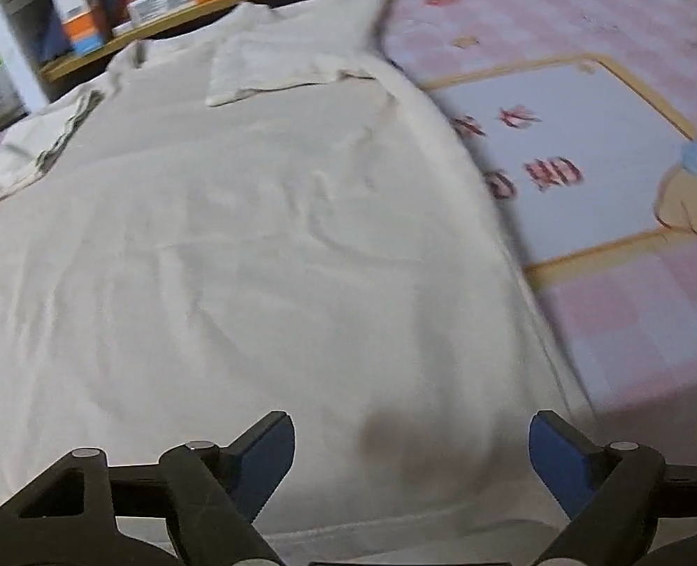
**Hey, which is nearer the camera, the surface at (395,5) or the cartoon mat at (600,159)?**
The cartoon mat at (600,159)

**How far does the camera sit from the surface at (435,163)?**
285 millimeters

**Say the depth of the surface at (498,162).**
279 millimeters

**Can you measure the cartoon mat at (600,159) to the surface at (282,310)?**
190 millimeters

